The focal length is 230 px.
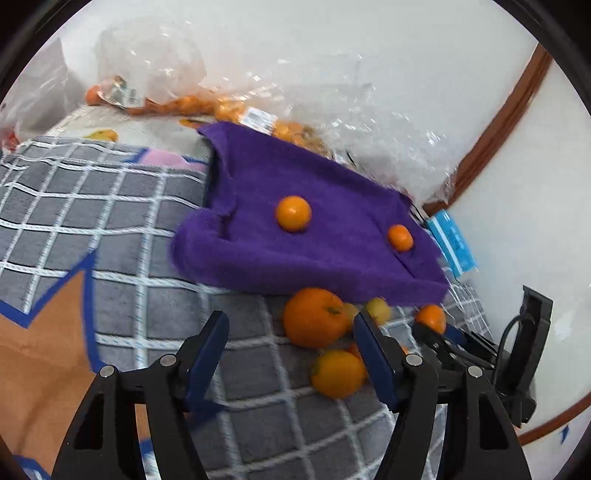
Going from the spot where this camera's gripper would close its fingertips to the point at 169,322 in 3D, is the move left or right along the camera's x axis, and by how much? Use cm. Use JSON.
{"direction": "left", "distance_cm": 7.1}

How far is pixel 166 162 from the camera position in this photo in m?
0.196

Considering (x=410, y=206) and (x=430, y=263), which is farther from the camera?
(x=410, y=206)

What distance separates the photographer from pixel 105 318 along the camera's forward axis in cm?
9.3

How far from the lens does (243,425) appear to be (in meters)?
0.096

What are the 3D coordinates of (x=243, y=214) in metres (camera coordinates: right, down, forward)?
(-0.044, -0.038, 0.199)

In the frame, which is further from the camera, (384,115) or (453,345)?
(384,115)

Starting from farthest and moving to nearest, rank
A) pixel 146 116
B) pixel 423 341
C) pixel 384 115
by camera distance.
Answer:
1. pixel 384 115
2. pixel 146 116
3. pixel 423 341

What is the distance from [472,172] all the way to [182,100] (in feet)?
2.706

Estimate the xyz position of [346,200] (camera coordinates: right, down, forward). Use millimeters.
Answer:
(83, -85, 332)

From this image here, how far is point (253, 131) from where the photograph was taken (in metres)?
0.257

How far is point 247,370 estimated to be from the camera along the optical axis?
0.121m

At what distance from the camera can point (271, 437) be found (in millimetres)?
98

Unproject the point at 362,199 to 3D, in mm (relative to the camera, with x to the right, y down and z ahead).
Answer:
(116, -95, 355)

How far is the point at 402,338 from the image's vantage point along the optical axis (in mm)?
207

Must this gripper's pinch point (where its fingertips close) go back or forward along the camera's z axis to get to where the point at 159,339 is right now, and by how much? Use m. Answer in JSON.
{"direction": "back", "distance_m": 0.025}

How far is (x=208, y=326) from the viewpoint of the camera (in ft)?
0.303

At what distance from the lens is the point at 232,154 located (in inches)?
9.47

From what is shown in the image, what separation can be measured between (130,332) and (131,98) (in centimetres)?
30.3

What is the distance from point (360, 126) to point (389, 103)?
0.165 m

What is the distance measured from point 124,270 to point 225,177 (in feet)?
0.385

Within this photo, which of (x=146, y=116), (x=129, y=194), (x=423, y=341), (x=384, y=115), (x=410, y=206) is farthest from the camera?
(x=410, y=206)

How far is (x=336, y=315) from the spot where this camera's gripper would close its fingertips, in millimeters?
31

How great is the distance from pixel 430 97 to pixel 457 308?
509 mm

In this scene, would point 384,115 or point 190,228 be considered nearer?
point 190,228

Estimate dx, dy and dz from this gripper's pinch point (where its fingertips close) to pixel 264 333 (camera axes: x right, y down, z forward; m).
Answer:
(-0.018, 0.016, 0.012)

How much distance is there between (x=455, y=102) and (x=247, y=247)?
2.264 feet
